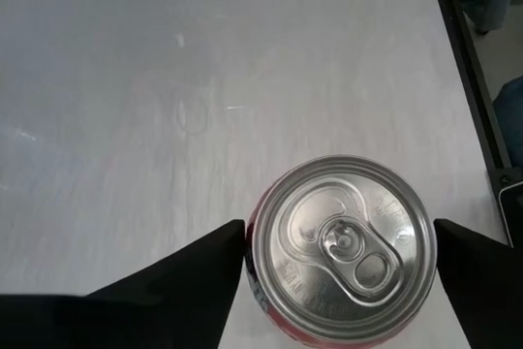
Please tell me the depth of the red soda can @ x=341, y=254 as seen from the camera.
3.5 inches
